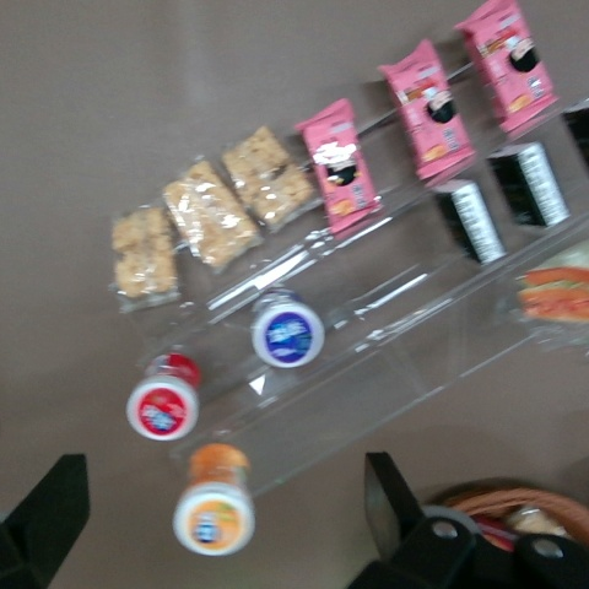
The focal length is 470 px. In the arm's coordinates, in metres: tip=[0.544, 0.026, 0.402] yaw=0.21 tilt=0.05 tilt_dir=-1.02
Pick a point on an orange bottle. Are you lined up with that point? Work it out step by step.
Orange bottle: at (215, 509)
Spot straight below the gripper: (248, 280)
Offset right in the image ≈ -0.026 m
Offset up in the image ≈ -0.142 m
Image right, in the arm's axes = (cos(yaw), sin(yaw)) = (cos(0.21), sin(0.21)) = (0.978, 0.208)
Image up, in the arm's axes = (-sin(yaw), cos(yaw)) = (-0.208, 0.978)
Move = offset right × image right + offset up × image up = -0.026 × (0.978, 0.208) + (-0.142) × (-0.208, 0.978) = (0.004, -0.144) m
Goal = tip + move = (0.544, 0.026) + (0.004, -0.144) = (0.548, -0.118) m
Distance to move = √(0.004² + (-0.144)²) = 0.144 m
Lined up (within 0.02 m)? 0.144 ≥ 0.02, so no
